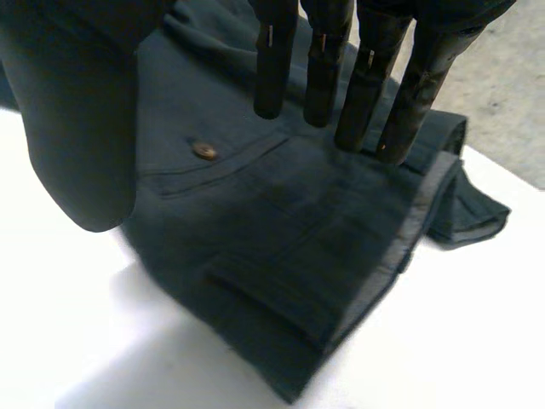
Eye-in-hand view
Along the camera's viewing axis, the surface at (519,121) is 55 centimeters out.
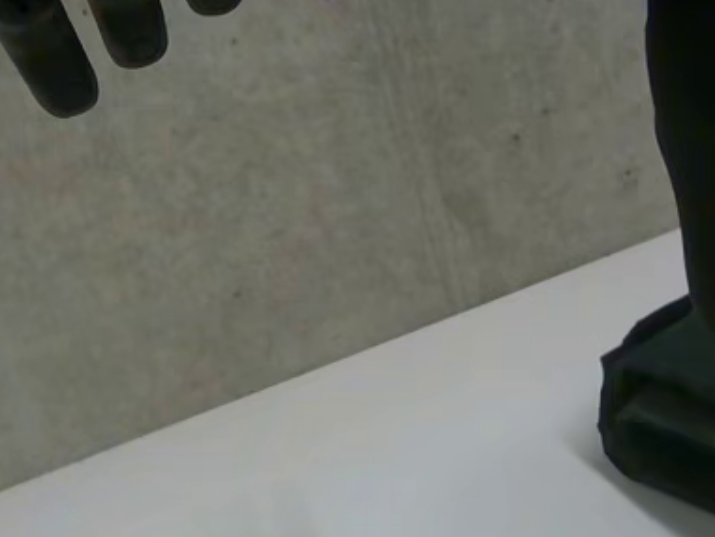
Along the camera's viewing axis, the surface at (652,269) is 72 centimeters out.
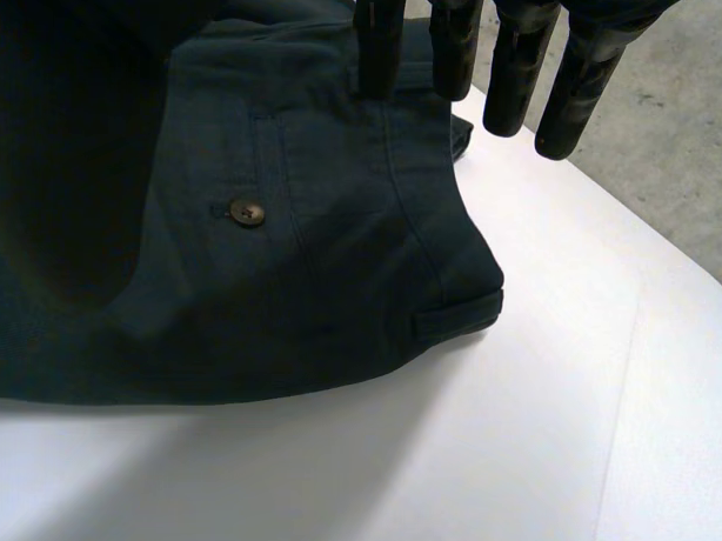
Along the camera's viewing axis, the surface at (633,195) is 58 centimeters out.
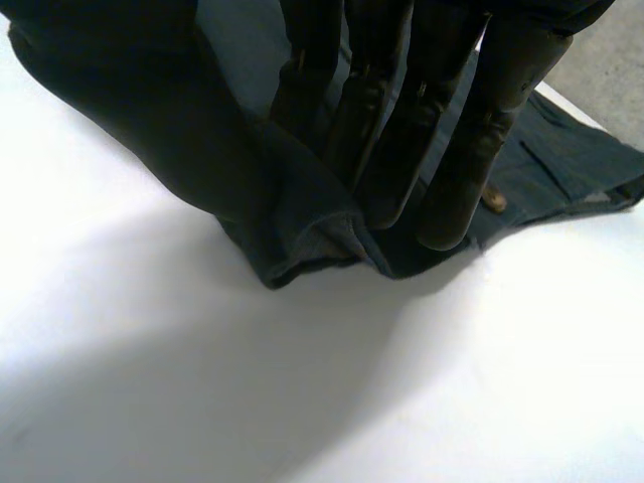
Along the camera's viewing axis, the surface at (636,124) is 56 centimeters out.
